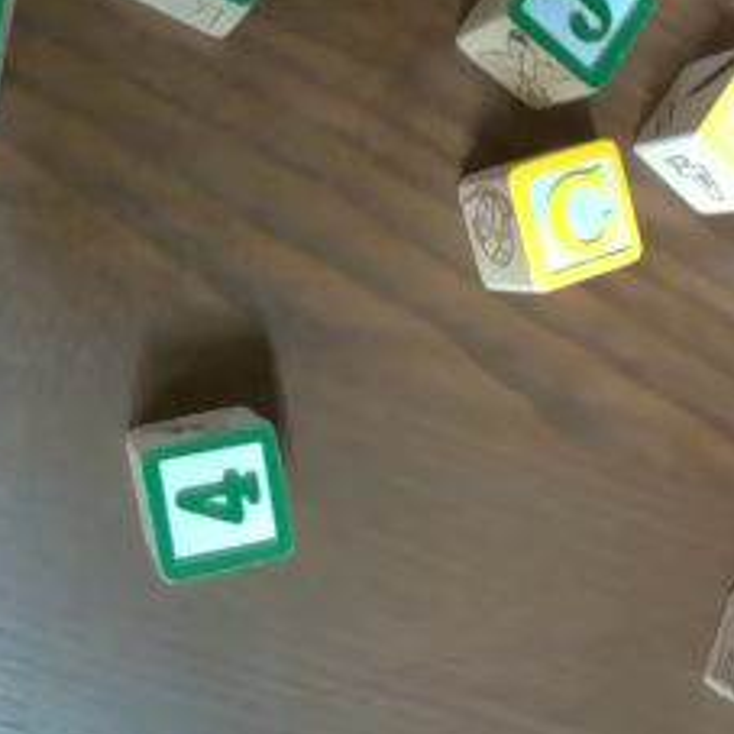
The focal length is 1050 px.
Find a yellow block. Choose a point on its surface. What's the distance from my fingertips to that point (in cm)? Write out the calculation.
Where the fingertips would meet: pixel (322, 729), depth ≈ 9.5 cm
Yellow block: pixel (573, 205), depth ≈ 24.7 cm
Forward = object depth − fingertip depth = 24.7 − 9.5 = 15.2 cm
Right of the fingertips ≈ 5.7 cm
Down from the fingertips ≈ -7.0 cm
Straight-line distance = √(forward² + right² + down²) = √(15.2² + 5.7² + (-7.0)²) = 17.7 cm
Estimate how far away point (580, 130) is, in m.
0.28
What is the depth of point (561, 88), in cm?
25.5
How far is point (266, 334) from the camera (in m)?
0.26
